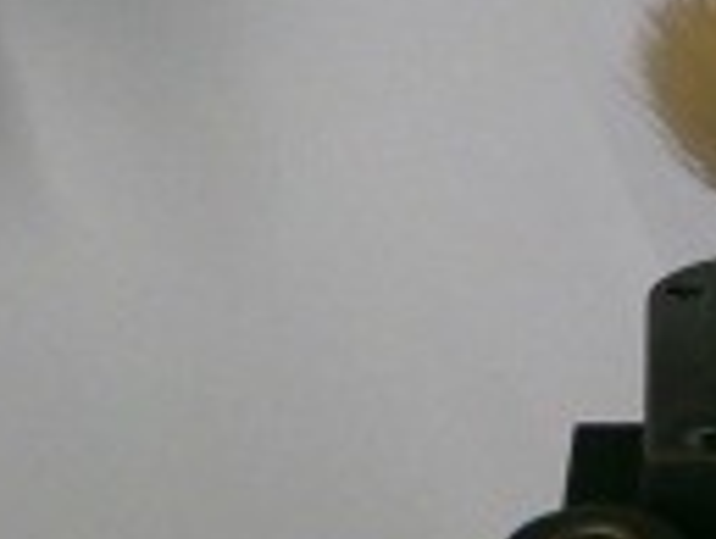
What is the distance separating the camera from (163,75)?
1.181 ft

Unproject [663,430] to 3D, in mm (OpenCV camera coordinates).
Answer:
(20, 11, 78)

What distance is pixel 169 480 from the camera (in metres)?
0.323

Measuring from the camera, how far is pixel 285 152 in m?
0.341

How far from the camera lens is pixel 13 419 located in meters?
0.342

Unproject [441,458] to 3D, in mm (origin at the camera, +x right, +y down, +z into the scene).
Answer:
(21, 46, 302)

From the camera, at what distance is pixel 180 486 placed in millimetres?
322

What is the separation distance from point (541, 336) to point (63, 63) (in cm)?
16.1

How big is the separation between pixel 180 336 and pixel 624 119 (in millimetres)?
128

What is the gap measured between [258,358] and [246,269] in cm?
2.5

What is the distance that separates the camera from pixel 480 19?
0.335 meters

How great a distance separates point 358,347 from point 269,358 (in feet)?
0.077

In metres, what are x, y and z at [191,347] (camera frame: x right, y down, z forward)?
(-0.040, 0.020, 0.332)

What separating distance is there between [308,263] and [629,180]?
87 mm

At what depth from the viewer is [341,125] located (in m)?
0.338

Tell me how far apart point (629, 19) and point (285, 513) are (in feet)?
0.513

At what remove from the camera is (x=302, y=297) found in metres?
0.326

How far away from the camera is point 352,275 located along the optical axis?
324mm
